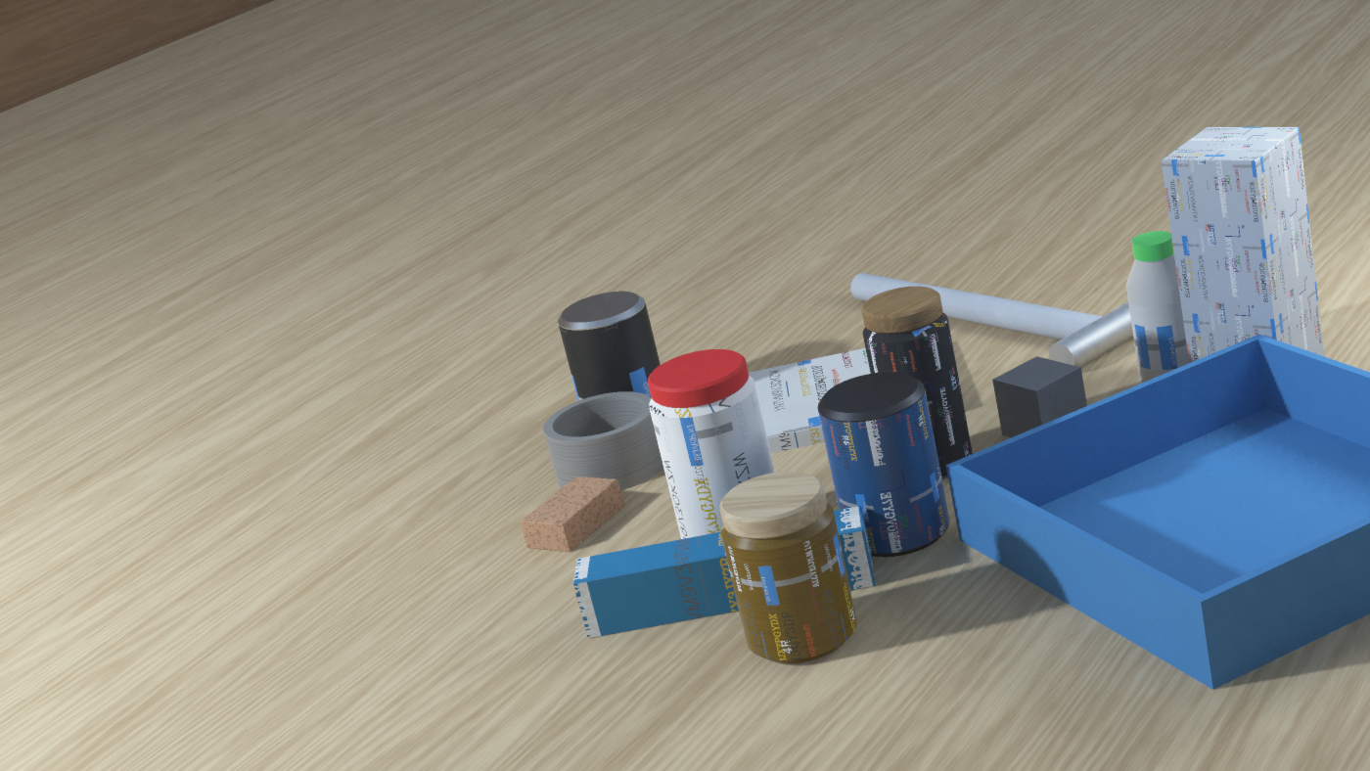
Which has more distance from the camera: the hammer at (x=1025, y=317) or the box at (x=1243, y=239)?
Probably the hammer.
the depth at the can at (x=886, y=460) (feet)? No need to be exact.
5 ft.
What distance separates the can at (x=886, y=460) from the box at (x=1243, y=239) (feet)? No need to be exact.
1 ft
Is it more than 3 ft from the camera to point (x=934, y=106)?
yes
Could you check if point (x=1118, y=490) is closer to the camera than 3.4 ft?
no
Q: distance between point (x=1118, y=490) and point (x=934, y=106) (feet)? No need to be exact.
approx 4 ft
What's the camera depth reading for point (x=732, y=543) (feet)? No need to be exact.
Looks like 4 ft.
